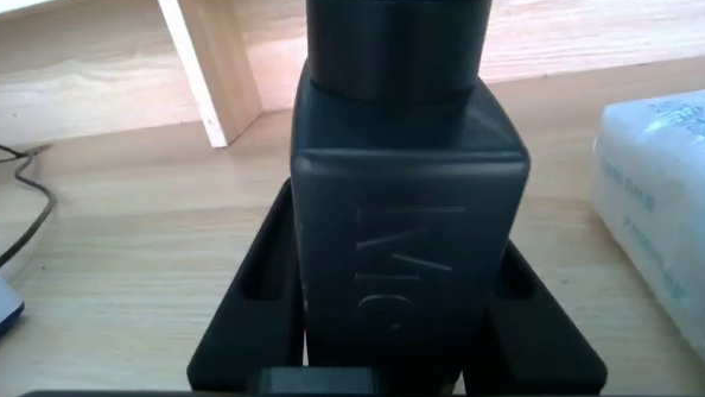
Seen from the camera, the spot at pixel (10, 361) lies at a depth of 0.21 m.
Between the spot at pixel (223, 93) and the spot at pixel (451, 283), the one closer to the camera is the spot at pixel (451, 283).
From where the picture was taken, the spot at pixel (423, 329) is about 0.08 m away.
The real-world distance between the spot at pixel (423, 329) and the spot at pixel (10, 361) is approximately 0.25 m.
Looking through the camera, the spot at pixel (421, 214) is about 0.06 m away.
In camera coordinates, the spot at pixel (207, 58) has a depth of 0.39 m.
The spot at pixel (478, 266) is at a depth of 0.07 m.
